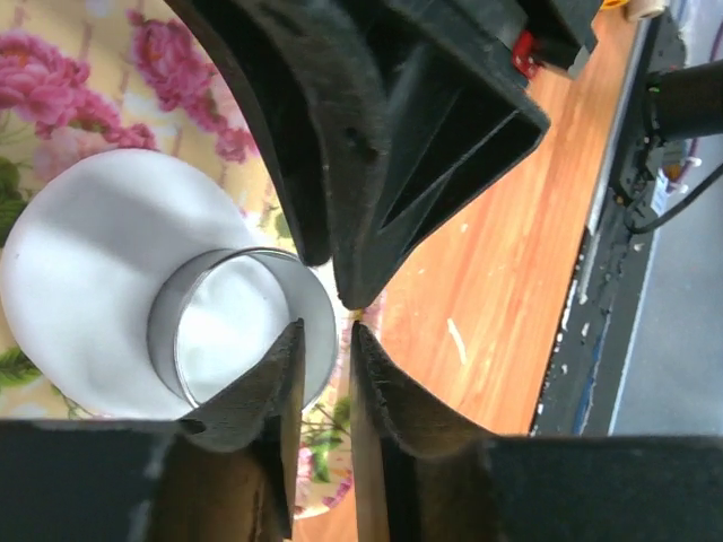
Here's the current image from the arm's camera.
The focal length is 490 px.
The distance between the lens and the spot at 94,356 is 0.163m.
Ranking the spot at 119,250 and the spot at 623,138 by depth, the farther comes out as the spot at 623,138.
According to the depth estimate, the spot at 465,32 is 0.096m from the camera.
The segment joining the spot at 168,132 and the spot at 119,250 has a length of 0.051m.
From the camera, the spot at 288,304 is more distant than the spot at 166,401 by 0.036m.
